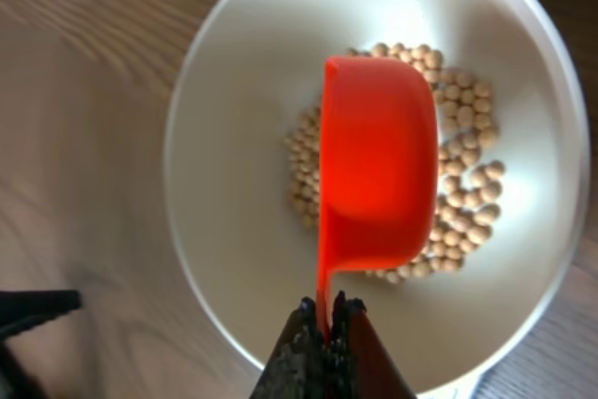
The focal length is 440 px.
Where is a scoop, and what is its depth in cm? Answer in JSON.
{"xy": [378, 139], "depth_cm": 9.4}
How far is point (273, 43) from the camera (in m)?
0.203
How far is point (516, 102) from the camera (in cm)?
16.6
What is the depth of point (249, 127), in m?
0.223
